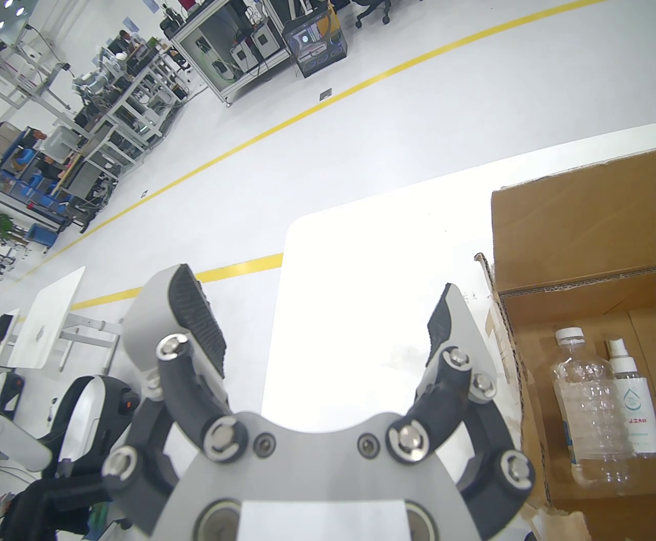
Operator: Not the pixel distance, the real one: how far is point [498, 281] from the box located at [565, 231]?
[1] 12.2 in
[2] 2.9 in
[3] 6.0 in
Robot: 2
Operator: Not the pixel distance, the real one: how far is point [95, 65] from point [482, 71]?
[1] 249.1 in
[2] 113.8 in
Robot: 1
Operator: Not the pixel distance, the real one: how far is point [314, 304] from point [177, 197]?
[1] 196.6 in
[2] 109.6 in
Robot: 2
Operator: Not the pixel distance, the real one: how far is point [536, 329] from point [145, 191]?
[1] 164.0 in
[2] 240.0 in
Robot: 1
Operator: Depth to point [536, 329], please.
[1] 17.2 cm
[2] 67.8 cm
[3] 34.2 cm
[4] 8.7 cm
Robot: 3
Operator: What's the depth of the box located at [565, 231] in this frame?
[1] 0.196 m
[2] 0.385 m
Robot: 1
